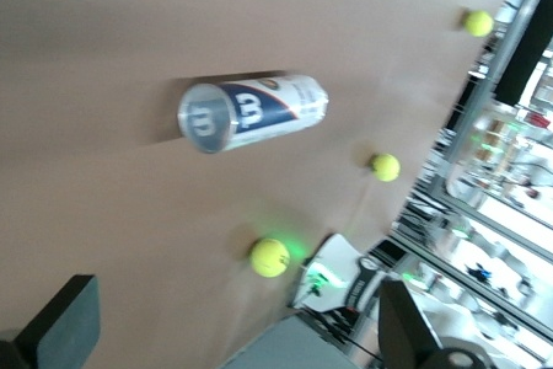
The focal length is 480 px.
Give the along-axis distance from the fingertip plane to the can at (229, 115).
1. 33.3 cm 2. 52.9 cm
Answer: 1.
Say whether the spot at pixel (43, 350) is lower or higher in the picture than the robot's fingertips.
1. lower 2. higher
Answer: 1.
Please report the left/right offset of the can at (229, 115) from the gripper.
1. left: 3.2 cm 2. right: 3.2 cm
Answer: 1.
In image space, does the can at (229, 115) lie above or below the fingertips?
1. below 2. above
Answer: 2.
